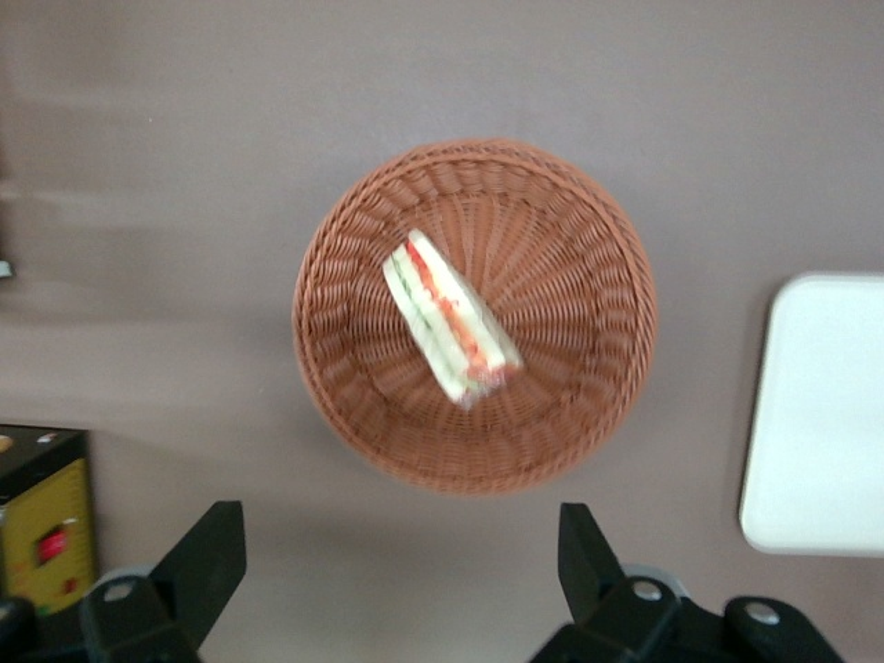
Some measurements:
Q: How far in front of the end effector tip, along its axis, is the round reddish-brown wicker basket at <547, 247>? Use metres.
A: ~0.31 metres
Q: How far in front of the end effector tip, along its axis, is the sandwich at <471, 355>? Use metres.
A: ~0.21 metres
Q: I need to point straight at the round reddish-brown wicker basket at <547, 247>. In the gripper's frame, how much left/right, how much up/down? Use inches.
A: 4 inches right and 3 inches up
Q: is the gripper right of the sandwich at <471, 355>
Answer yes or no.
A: no
